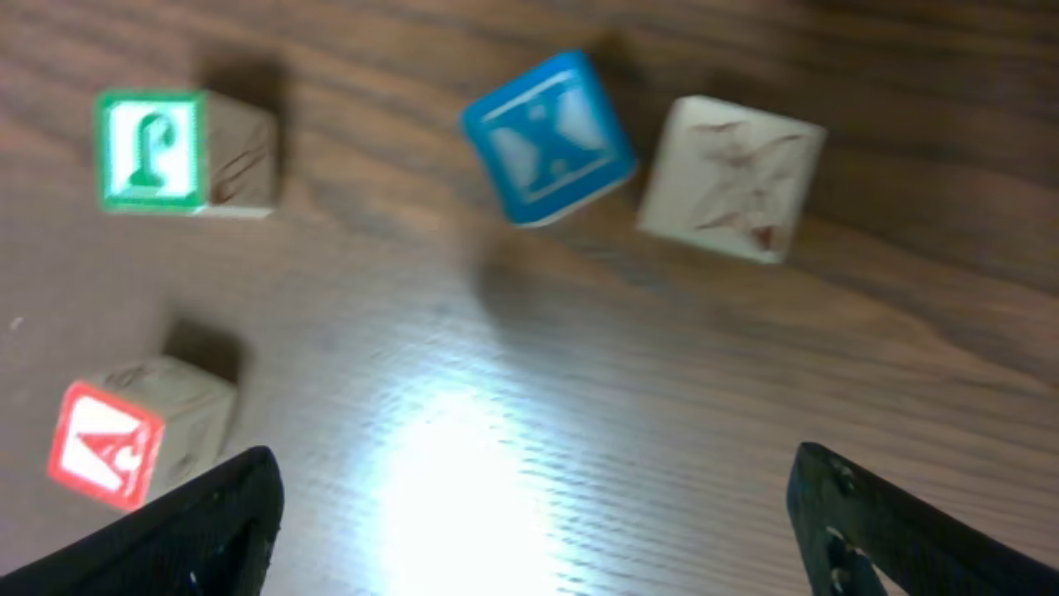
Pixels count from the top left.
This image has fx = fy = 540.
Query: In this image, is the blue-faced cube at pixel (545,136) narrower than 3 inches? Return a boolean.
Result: True
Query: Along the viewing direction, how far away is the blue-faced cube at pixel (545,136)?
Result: The blue-faced cube at pixel (545,136) sits about 4.7 inches away.
